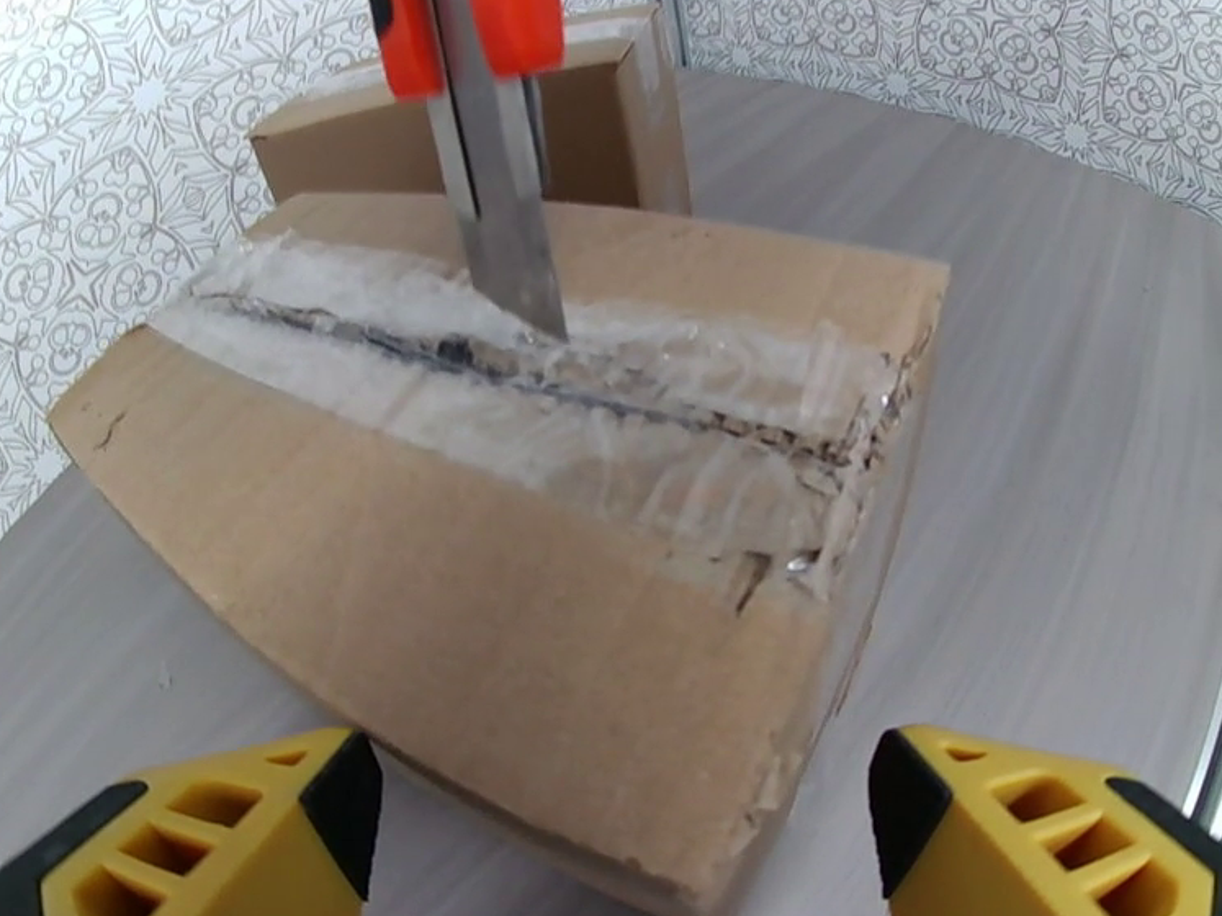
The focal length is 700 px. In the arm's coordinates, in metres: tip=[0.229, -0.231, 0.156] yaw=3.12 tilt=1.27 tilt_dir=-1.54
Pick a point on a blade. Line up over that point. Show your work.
Blade: pixel (485, 130)
Going straight down, the gripper lands at: (696, 889)
Offset right in the picture ≈ -0.010 m
Offset up in the picture ≈ 0.069 m
Picture right, in the arm's axes = (cos(yaw), sin(yaw)) = (cos(3.12), sin(3.12)) = (-1.000, 0.022)
Picture up, in the arm's axes = (-sin(yaw), cos(yaw)) = (-0.022, -1.000)
Move = offset right × picture right + offset up × picture up = -0.010 × (-1.000, 0.022) + 0.069 × (-0.022, -1.000) = (0.008, -0.069) m
New position = tip + move = (0.229, -0.231) + (0.008, -0.069) = (0.237, -0.300) m
Distance to move = √(0.008² + (-0.069)²) = 0.069 m
Lined up already (within 0.02 m)? 0.069 ≥ 0.02, so no
